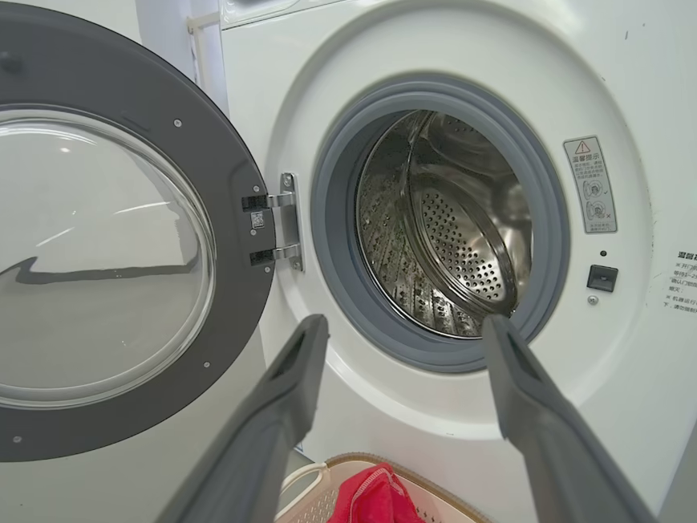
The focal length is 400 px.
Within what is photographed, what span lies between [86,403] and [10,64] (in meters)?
0.34

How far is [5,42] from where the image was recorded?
37.2cm

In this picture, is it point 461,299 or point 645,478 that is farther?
point 461,299

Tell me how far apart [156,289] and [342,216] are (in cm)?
25.3

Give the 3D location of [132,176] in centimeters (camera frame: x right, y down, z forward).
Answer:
(-22.1, -8.6, 43.8)

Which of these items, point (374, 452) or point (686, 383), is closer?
point (686, 383)

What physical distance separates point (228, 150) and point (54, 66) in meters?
0.17

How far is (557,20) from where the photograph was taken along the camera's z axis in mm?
294

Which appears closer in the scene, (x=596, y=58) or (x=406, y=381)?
(x=596, y=58)

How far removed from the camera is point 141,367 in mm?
486

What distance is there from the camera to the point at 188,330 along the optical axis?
0.51 metres

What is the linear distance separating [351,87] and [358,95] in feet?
0.04

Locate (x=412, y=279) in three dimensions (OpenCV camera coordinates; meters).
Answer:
(0.129, 0.038, 0.798)

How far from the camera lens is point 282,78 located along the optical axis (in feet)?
1.68

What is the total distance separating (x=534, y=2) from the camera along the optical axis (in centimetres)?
30.2

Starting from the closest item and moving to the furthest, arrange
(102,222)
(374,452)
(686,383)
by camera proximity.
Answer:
1. (686,383)
2. (102,222)
3. (374,452)

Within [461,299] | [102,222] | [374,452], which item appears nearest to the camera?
[102,222]

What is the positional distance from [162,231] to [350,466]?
401 mm

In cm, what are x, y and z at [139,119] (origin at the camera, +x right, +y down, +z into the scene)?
(-21.5, -14.5, 44.3)

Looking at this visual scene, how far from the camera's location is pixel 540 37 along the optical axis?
0.31 meters

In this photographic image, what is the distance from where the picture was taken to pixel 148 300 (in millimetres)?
471

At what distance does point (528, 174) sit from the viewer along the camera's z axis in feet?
1.13

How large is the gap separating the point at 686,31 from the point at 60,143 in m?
0.52
